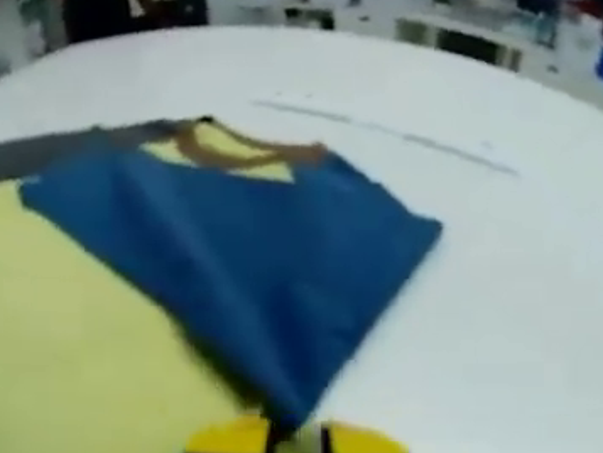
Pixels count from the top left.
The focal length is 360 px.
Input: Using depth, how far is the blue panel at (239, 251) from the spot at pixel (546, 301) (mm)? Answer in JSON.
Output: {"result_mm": 172}
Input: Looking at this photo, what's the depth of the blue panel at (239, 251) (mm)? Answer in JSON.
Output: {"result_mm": 183}
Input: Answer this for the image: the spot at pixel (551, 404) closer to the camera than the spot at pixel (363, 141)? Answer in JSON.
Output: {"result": true}
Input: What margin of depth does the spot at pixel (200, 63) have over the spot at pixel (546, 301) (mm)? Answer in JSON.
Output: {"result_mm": 410}
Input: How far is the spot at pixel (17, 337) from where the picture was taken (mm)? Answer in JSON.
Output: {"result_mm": 134}
